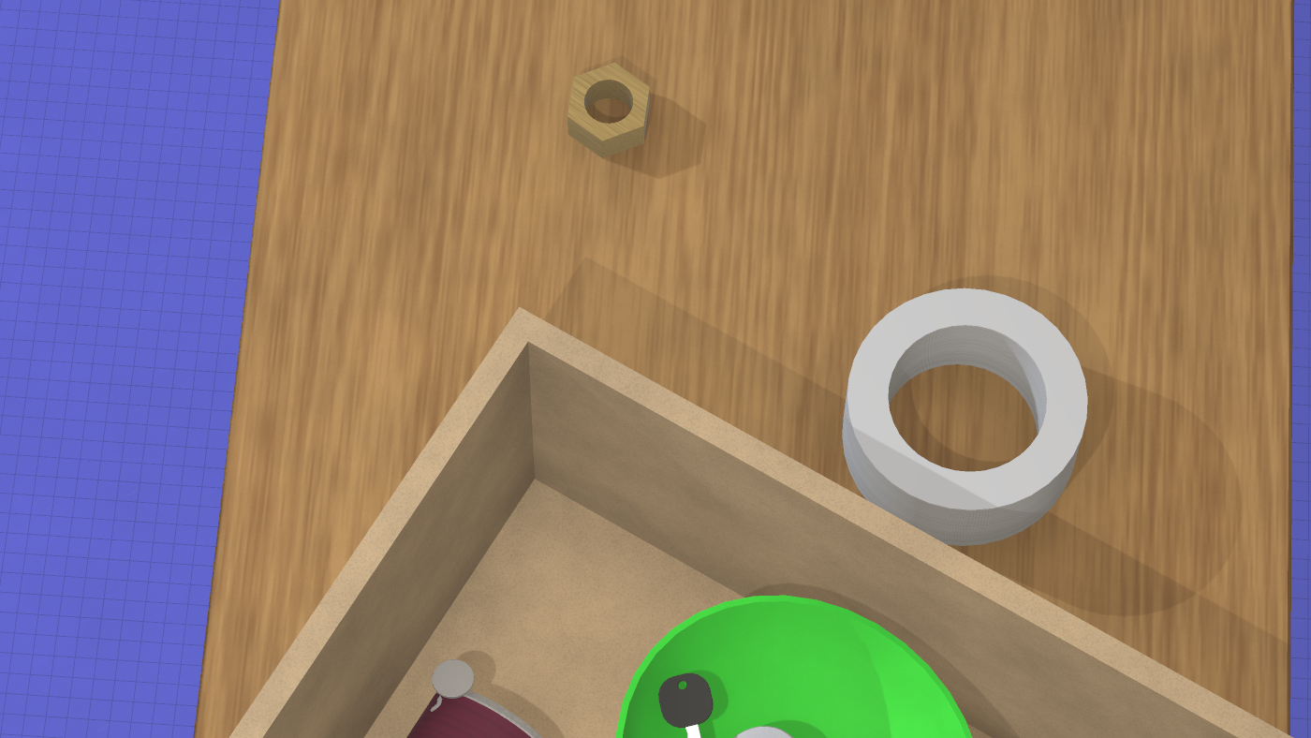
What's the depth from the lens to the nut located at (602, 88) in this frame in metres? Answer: 2.04m
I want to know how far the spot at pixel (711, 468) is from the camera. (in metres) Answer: 1.82m
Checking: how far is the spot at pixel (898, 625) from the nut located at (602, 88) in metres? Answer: 0.35m
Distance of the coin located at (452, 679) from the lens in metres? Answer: 1.86m
